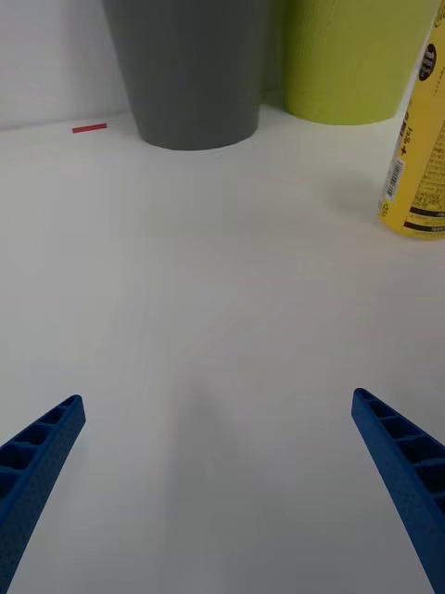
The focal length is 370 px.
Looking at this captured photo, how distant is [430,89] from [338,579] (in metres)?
0.267

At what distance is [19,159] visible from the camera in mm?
432

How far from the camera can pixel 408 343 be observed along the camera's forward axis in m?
0.211

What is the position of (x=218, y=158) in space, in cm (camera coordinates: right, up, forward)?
(-0.3, 15.8, 40.8)

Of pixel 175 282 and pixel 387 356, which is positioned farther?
pixel 175 282

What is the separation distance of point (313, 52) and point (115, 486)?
47.6 cm

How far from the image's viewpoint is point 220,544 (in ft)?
0.472

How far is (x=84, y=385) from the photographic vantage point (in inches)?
7.86

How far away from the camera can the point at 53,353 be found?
21.7 cm

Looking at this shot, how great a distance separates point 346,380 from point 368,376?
0.042ft

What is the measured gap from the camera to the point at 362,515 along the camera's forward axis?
0.489 ft

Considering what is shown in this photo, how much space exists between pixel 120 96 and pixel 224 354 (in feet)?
1.524

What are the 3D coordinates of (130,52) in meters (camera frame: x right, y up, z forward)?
(-0.093, 0.252, 0.369)

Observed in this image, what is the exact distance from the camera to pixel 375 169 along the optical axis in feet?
1.211

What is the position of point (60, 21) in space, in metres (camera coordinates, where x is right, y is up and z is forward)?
(-0.196, 0.338, 0.441)

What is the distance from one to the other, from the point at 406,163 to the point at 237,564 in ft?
0.870

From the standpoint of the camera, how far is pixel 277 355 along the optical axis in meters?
0.209

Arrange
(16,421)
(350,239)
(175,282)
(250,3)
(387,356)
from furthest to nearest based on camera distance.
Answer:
(250,3) > (350,239) > (175,282) > (387,356) > (16,421)

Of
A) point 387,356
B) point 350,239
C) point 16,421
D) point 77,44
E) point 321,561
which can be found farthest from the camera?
point 77,44

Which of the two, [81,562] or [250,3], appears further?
[250,3]

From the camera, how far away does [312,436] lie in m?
0.174

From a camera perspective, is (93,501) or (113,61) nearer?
(93,501)
